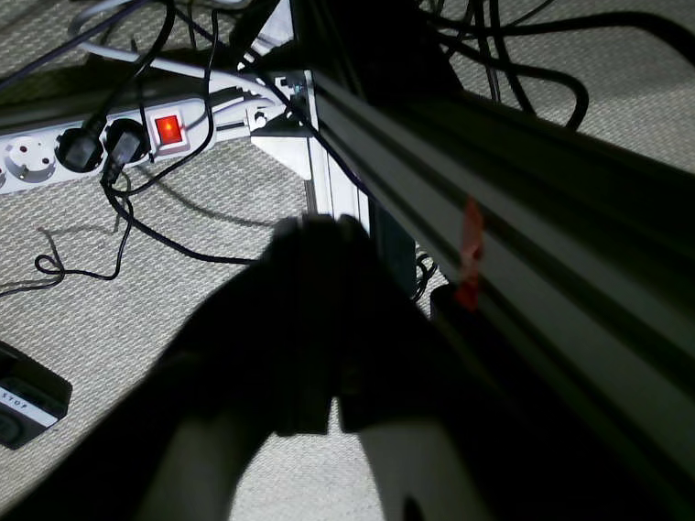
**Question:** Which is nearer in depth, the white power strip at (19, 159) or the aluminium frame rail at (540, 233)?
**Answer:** aluminium frame rail

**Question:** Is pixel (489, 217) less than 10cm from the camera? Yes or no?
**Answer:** no

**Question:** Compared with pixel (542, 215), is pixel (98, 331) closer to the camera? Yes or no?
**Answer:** no

